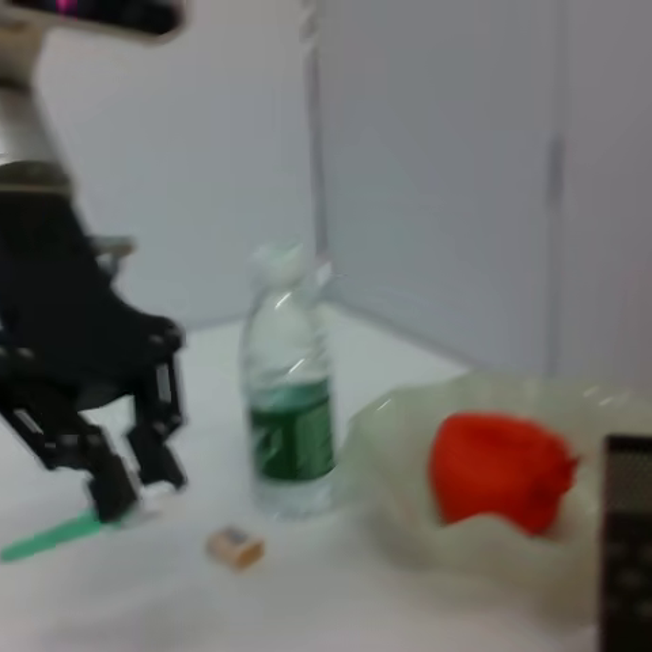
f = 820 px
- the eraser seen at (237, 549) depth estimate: 51.0cm
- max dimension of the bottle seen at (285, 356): 18.3cm
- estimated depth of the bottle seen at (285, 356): 52.2cm
